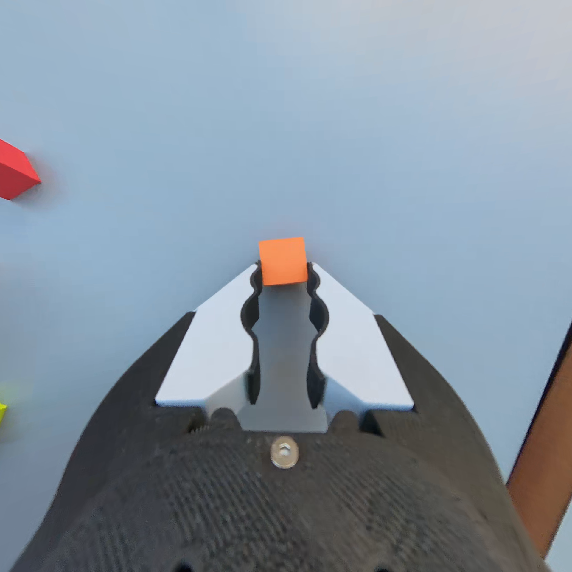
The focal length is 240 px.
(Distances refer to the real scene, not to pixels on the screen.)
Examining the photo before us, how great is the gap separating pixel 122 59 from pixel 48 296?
177 millimetres

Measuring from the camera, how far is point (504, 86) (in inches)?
6.85

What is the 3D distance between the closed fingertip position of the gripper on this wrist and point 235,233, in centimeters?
4.4

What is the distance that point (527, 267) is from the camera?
16.6 centimetres

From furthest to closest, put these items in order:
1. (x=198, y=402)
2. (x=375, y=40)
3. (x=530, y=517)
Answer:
(x=375, y=40), (x=530, y=517), (x=198, y=402)

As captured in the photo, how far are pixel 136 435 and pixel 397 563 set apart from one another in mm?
56

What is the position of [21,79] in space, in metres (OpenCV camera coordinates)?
(-0.190, -0.147, 0.172)

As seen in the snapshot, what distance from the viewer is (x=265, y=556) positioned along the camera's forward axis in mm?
38

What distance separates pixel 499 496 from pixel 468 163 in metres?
0.198

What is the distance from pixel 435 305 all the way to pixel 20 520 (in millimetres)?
304

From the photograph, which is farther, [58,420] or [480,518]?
[58,420]

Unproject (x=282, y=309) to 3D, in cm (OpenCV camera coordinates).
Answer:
(-0.3, 1.6, 16.3)

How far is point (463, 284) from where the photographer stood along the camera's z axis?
0.165m

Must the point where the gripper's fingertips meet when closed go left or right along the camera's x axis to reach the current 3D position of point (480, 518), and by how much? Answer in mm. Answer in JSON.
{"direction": "right", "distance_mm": 34}

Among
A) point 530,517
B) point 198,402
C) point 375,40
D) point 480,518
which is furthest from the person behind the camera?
point 375,40

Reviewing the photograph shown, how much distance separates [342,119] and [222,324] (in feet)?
0.560

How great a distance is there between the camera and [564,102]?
0.173m

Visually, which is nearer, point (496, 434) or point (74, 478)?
point (74, 478)

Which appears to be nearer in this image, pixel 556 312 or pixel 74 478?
pixel 74 478

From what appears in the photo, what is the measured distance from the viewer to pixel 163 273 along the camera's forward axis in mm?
165

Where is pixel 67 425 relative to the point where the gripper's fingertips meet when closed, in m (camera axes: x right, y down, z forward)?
(-0.143, 0.106, 0.005)

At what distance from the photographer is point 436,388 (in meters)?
0.067

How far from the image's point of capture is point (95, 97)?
172mm

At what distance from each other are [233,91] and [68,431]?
0.259 metres

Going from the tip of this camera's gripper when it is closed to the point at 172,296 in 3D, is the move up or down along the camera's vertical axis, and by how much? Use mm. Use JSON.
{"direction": "down", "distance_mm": 21}

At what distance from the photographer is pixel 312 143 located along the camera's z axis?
0.171 meters

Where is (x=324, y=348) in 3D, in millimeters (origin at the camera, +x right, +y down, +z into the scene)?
(13, 20, 79)
